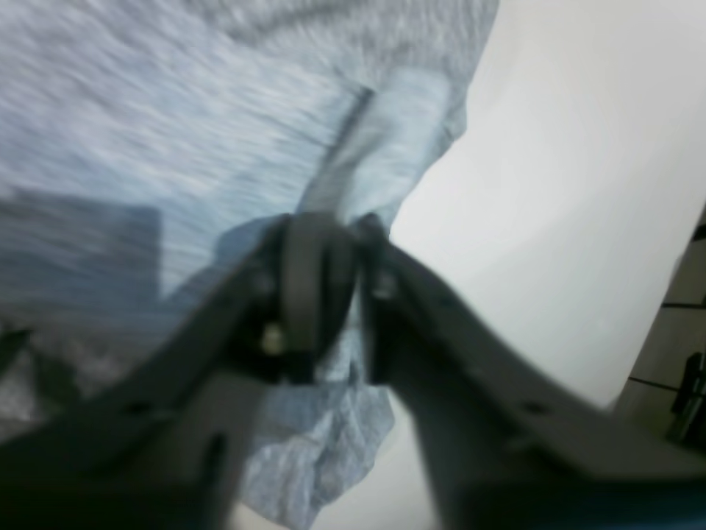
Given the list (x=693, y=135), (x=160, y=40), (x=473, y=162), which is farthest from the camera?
(x=693, y=135)

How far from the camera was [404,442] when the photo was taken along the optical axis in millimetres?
228

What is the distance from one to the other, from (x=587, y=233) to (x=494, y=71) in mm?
131

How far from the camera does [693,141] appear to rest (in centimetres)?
29.2

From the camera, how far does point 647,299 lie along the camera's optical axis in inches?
12.59

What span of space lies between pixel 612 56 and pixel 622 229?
4.51 inches

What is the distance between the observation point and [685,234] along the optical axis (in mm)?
323

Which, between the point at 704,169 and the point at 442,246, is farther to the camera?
the point at 704,169

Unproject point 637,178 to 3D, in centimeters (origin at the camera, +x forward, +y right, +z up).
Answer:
(27.0, 19.4, 5.9)

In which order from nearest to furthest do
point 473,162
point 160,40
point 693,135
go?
point 160,40
point 473,162
point 693,135

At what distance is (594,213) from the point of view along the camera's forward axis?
258 millimetres

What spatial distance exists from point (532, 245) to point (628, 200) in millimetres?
94

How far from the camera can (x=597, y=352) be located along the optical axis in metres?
0.31

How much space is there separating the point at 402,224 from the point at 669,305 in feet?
0.98

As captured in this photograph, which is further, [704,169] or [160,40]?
[704,169]

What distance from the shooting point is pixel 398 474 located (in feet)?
0.77

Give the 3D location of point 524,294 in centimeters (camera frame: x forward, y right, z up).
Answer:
(24.7, 10.6, -1.8)

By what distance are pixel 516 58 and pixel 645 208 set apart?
168 mm

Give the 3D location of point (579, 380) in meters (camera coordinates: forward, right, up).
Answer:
(0.306, 0.175, -0.089)

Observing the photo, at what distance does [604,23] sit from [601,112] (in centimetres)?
4.7

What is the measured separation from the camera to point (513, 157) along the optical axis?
213 millimetres

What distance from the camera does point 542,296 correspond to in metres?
0.26

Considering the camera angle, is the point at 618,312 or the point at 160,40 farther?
the point at 618,312
